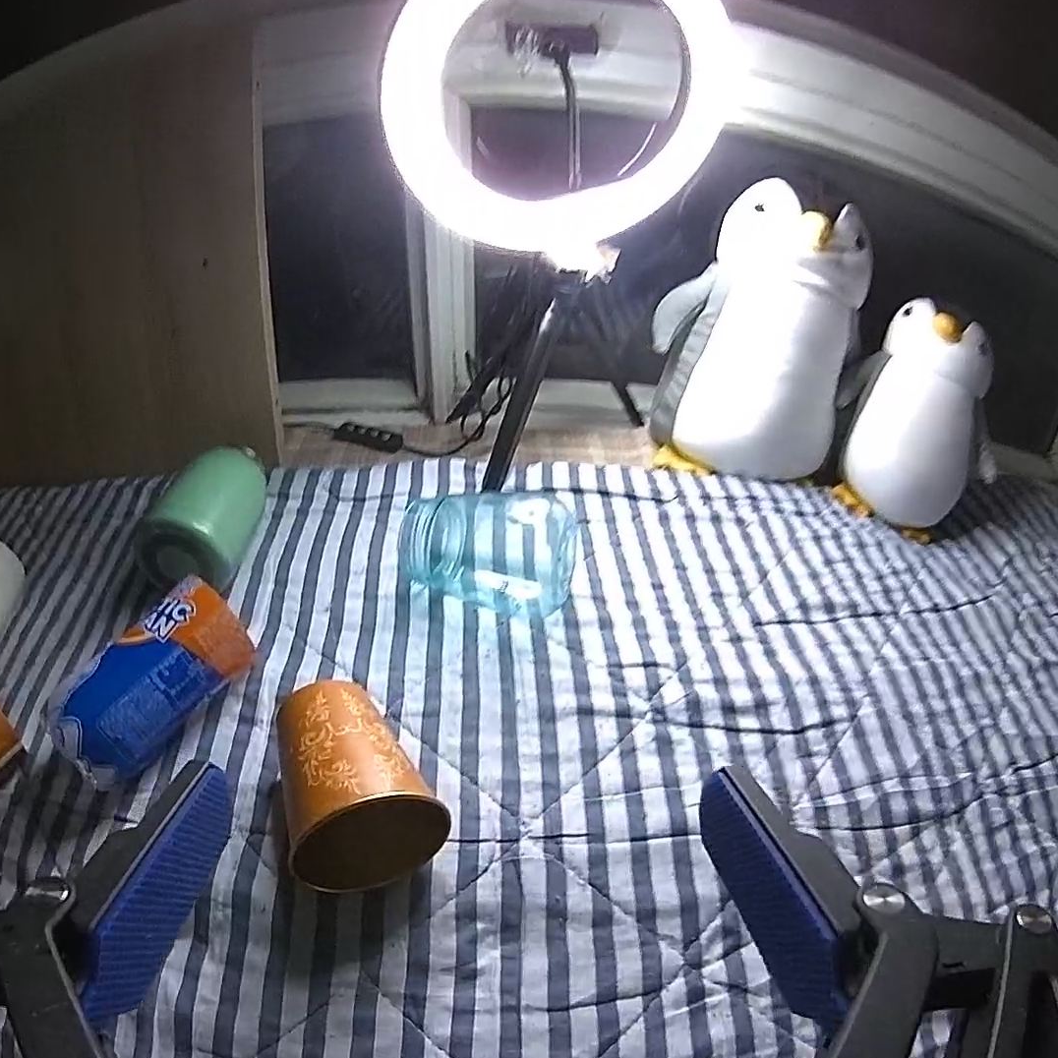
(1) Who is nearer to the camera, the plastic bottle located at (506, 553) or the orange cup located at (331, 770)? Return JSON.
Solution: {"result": "orange cup"}
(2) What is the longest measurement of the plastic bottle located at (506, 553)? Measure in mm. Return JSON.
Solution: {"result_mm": 110}
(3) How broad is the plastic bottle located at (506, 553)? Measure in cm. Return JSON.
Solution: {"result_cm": 7.1}
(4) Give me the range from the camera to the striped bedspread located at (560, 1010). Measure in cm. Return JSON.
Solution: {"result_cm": 22.3}
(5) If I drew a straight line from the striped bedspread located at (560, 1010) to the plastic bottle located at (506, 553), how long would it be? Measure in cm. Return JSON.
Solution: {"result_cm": 25.3}
